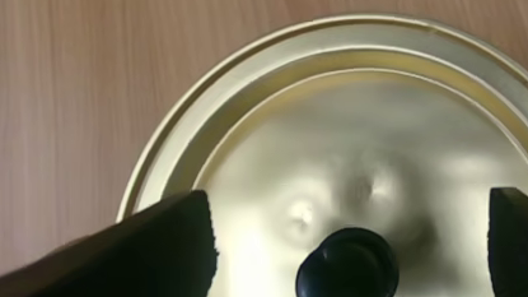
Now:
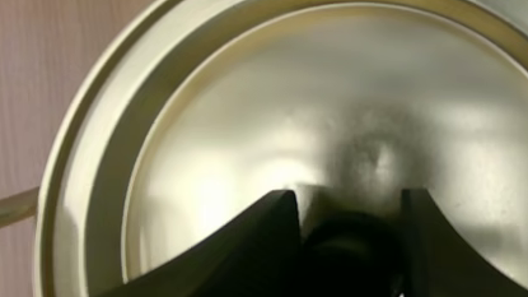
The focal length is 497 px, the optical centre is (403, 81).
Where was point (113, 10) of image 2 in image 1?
[157, 99]
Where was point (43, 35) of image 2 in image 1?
[97, 122]
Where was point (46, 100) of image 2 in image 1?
[96, 178]
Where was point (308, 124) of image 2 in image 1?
[321, 179]
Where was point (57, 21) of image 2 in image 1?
[110, 110]
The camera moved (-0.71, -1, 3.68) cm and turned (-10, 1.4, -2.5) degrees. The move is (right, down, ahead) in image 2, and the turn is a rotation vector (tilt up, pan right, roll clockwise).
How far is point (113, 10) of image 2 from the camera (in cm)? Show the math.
In image 1: (157, 99)
Lens distortion: small
Without the rotation = (157, 99) rotated by (10, -1.4, 2.5) degrees = (140, 0)
Shift in x = 140 − 113 = 27 px
Pixels from centre = 140 − 403 = -263 px
Depth = (focal length × move right − pixels from centre × move ahead) ÷ shift = (497 × (-0.71) − (-263) × 3.68) ÷ 27 = (-352.87 − (-967.84)) ÷ 27 = 614.97 ÷ 27 = 22.8 cm
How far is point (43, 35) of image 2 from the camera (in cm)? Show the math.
In image 1: (97, 122)
Lens distortion: small
Without the rotation = (97, 122) rotated by (10, -1.4, 2.5) degrees = (79, 21)
Shift in x = 79 − 43 = 36 px
Pixels from centre = 79 − 403 = -324 px
Depth = (focal length × move right − pixels from centre × move ahead) ÷ shift = (497 × (-0.71) − (-324) × 3.68) ÷ 36 = (-352.87 − (-1192.32)) ÷ 36 = 839.45 ÷ 36 = 23.3 cm
